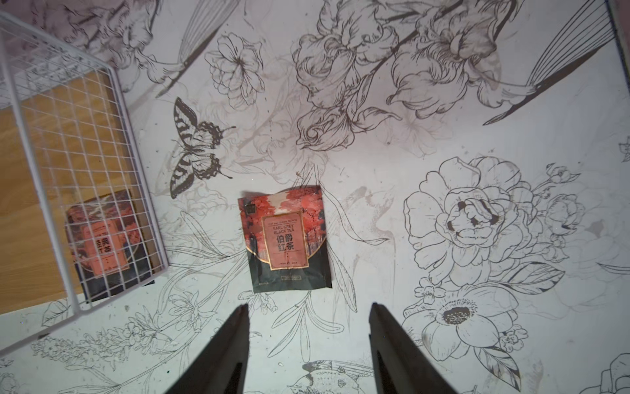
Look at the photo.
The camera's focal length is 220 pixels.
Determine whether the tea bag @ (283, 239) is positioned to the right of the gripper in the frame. No.
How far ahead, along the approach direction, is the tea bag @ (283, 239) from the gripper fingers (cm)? 10.5 cm.
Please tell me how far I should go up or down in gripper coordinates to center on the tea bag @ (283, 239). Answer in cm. Down: 4.1 cm.
